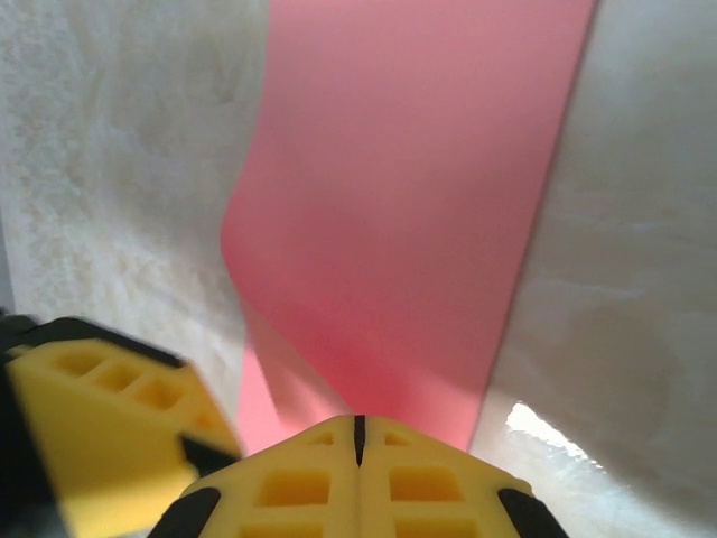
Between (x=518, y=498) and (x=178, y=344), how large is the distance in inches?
7.73

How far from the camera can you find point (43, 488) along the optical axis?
0.377 feet

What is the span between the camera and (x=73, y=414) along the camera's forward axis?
105mm

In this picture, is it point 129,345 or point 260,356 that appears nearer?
point 129,345

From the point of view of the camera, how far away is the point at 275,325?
16.1 centimetres

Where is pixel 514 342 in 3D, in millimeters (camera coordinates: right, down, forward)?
(35, 15, 99)

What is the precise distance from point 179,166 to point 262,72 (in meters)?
0.069

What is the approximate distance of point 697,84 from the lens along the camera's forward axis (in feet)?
0.230

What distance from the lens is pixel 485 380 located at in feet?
0.345

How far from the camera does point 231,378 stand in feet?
0.623

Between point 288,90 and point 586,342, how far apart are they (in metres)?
0.109

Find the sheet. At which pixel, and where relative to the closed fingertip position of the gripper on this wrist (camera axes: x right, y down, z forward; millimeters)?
[415,191], offset (13, -56, 17)

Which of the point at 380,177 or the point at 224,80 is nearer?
the point at 380,177

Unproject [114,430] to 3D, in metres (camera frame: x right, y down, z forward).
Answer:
(-0.058, 0.037, 0.103)

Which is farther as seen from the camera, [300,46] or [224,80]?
[224,80]

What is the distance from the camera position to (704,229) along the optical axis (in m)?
0.072

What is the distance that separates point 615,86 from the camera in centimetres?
7.8

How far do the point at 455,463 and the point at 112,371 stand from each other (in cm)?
9.1
